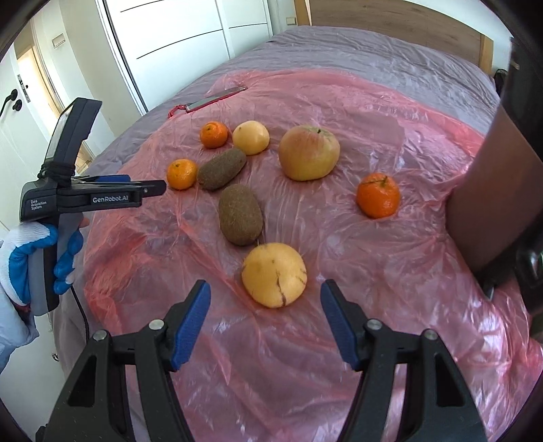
### Which is farther from the spot the photo was taken from, the slick pink plastic sheet at <390, 289> or the point at <92, 254>?
point at <92, 254>

### The point at <130, 276> from the point at <220, 318>, distance, in inches? Just the number.
4.4

### the yellow fruit at <274, 274> or the point at <130, 276> nearer to camera
yellow fruit at <274, 274>

